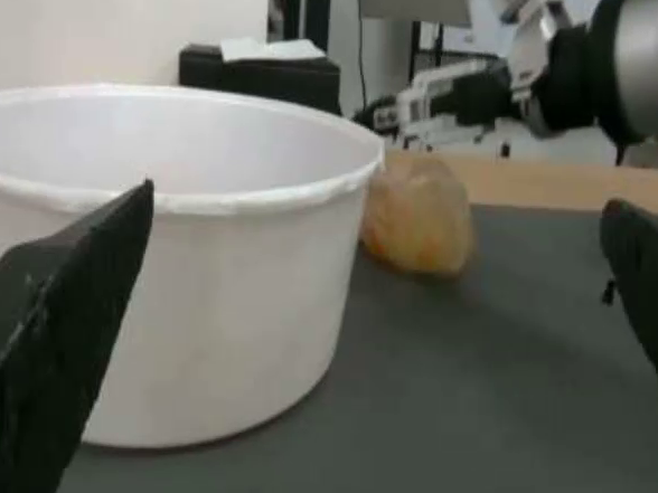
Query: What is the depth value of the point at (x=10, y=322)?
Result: From the viewpoint of this photo, the point at (x=10, y=322) is 7.9 cm away.
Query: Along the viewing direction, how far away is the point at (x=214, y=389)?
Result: The photo places the point at (x=214, y=389) at a depth of 23.6 cm.
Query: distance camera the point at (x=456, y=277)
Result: The distance between the lens and the point at (x=456, y=277) is 42.3 cm.
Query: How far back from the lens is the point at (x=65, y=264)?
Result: Seen from the camera, the point at (x=65, y=264) lies at a depth of 9.0 cm.
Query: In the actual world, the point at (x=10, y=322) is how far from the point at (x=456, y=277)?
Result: The distance separating the point at (x=10, y=322) and the point at (x=456, y=277) is roughly 37.4 cm.
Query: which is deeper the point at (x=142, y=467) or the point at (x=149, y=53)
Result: Comparing the point at (x=142, y=467) with the point at (x=149, y=53), the object at greater depth is the point at (x=149, y=53).
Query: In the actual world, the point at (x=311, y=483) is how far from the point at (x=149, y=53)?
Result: Going straight from the point at (x=311, y=483) to the point at (x=149, y=53) covers 62.9 cm.
